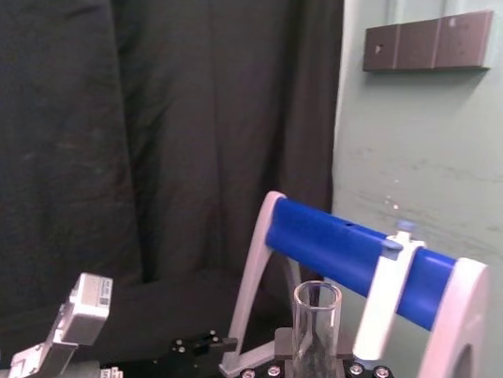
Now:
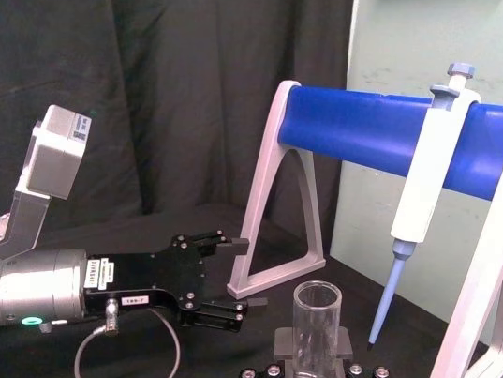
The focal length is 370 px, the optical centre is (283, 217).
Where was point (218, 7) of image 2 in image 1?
[216, 101]
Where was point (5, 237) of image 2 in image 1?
[39, 370]
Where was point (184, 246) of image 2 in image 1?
[181, 350]
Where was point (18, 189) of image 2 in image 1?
[55, 340]
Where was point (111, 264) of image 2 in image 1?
[120, 373]
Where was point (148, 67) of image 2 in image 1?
[153, 154]
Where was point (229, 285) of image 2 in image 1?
[220, 366]
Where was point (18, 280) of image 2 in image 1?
out of view
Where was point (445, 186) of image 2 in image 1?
[397, 312]
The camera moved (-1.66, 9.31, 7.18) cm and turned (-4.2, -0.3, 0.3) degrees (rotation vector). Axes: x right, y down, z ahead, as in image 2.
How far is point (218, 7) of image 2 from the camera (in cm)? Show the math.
Match in image 1: (216, 101)
Lens distortion: small
With the camera's turn undone = (216, 101) rotated by (4.2, 0.3, -0.3) degrees = (216, 71)
Shift in y = 71 - 7 = 64 px
Pixels from centre = 71 - 217 = -146 px
Depth = (focal length * move down - pixels from centre * move ahead) / shift = (370 * 9.31 - (-146) * 7.18) / 64 = (3444.7 - (-1048.28)) / 64 = 4492.98 / 64 = 70.2 cm
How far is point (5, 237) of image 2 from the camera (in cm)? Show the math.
Match in image 1: (39, 370)
Lens distortion: small
With the camera's turn undone = (39, 370) rotated by (4.2, 0.3, -0.3) degrees = (49, 340)
Shift in y = 340 - 237 = 103 px
Pixels from centre = 340 - 217 = 123 px
Depth = (focal length * move down - pixels from centre * move ahead) / shift = (370 * 9.31 - 123 * 7.18) / 103 = (3444.7 - 883.14) / 103 = 2561.56 / 103 = 24.9 cm
